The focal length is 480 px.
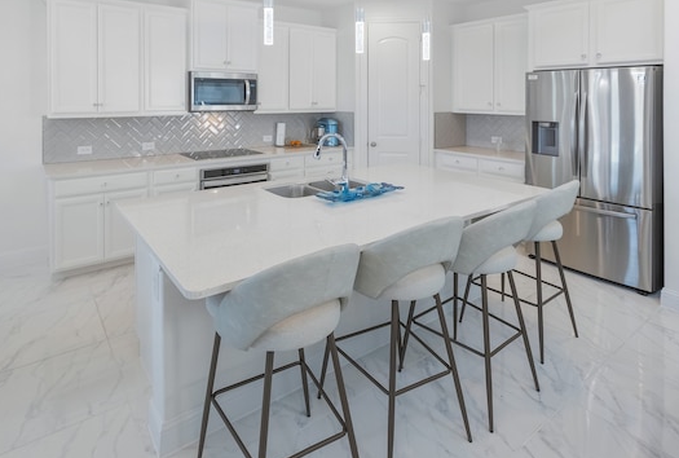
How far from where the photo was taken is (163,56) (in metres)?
4.31

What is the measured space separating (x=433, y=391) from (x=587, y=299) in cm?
179

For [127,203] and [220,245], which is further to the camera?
[127,203]

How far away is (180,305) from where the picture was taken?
6.42ft

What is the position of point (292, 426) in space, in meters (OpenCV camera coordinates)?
(-0.21, 0.88, 2.19)

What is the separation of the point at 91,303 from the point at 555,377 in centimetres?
308

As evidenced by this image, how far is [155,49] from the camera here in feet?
13.9

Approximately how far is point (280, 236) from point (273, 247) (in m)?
0.16

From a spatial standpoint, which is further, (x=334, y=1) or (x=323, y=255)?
(x=334, y=1)

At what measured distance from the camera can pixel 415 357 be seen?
2794 millimetres

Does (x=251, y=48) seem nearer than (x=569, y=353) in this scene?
No

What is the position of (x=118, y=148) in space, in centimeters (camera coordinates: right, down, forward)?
(-211, -77, 452)

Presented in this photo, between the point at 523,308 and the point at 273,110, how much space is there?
3.27 m

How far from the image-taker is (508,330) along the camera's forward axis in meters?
3.13

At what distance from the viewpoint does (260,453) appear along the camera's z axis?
5.41ft

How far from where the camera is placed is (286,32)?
16.9 feet

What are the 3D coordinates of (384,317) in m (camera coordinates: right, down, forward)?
(0.26, 0.51, 2.84)

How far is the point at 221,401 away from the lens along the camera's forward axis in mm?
2155

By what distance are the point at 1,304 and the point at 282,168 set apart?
267 centimetres

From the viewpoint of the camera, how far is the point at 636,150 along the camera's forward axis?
11.7 ft

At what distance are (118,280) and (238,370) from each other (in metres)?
2.26

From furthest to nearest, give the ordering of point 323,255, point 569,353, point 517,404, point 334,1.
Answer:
point 334,1 → point 569,353 → point 517,404 → point 323,255

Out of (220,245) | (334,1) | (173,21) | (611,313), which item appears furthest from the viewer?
(334,1)
